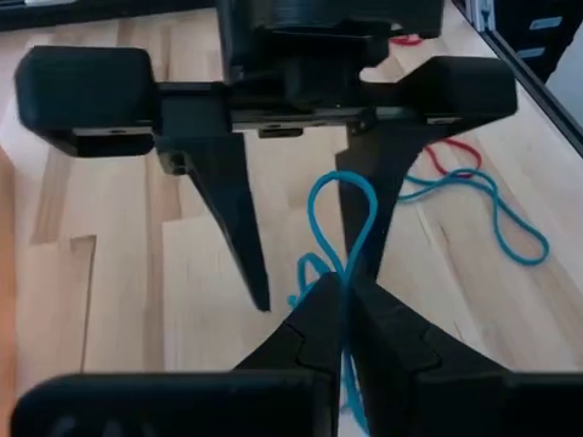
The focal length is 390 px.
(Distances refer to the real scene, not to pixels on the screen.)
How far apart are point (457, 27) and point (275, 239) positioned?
0.32 meters

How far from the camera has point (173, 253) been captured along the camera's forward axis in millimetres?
259

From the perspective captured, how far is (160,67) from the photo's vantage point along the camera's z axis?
0.37 meters

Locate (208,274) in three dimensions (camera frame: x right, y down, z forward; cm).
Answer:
(-5.2, 3.5, 24.8)

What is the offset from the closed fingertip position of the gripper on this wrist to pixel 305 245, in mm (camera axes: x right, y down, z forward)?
(-6, -2, 149)

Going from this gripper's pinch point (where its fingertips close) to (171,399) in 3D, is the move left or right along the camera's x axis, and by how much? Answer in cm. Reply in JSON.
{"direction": "left", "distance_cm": 2.6}

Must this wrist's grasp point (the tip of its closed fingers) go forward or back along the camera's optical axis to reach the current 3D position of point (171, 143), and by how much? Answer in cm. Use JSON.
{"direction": "forward", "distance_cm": 2.6}

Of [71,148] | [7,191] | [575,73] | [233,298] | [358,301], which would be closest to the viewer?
[358,301]

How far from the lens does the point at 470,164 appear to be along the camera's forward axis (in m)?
0.29

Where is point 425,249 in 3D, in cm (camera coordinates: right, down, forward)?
(8.7, 2.0, 25.2)

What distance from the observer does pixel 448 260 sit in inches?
9.70

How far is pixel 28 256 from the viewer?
261 mm

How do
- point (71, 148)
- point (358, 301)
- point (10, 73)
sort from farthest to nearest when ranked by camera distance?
point (10, 73)
point (71, 148)
point (358, 301)

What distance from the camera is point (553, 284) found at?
23.4 cm

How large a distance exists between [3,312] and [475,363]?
0.834 feet

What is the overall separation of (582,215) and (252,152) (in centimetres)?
24.2

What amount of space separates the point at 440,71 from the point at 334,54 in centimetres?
4.4

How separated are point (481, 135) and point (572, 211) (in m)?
0.09

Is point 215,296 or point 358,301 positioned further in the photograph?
point 215,296

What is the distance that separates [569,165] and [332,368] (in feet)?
1.03

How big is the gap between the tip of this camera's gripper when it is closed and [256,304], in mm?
58

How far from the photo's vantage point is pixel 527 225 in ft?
0.84

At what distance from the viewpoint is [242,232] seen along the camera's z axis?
0.497 ft

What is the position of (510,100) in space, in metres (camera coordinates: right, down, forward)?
(0.092, -0.049, 0.160)

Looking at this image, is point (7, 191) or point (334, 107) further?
point (7, 191)

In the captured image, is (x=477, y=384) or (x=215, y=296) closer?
(x=477, y=384)

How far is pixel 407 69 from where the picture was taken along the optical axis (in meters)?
0.36
